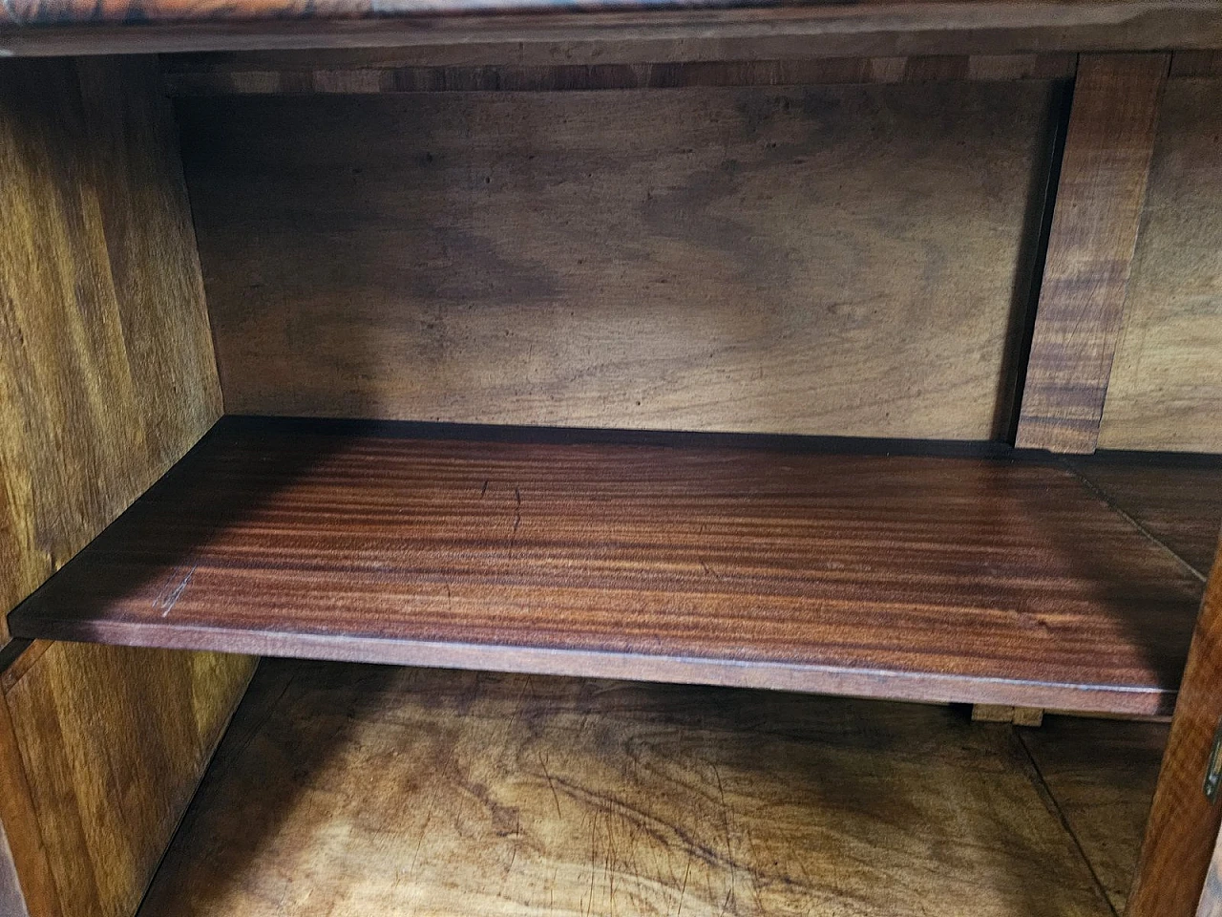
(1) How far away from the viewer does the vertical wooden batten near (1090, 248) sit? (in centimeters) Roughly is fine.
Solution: About 79 cm
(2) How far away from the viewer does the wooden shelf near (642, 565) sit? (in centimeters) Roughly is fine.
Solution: About 70 cm
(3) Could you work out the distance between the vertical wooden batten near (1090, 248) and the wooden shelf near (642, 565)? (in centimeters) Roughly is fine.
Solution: About 38 cm
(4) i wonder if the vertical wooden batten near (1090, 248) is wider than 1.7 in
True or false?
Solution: True
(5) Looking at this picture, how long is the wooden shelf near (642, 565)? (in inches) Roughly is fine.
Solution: About 28 in
